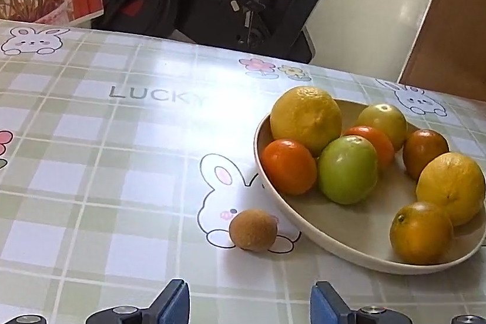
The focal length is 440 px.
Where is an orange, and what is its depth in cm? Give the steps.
Position in the image: (290, 167)
Endpoints: (276, 140), (303, 193)
Span in the image = sqrt((303 - 276)^2 + (193 - 140)^2) = 59 px
Physical span ≈ 4.1 cm
Distance = focal length * physical span / span in the image = 440 * 4.1 / 59 = 30.6 cm
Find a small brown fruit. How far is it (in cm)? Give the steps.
Position in the image: (254, 231)
Endpoints: (228, 229), (277, 229)
Span in the image = 277 - 228 = 49 px
Physical span ≈ 3.0 cm
Distance = focal length * physical span / span in the image = 440 * 3.0 / 49 = 26.9 cm
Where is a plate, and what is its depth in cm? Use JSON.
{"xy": [355, 234], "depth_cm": 29.7}
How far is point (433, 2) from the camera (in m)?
0.606
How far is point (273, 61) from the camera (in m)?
0.497
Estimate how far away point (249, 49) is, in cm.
111.4
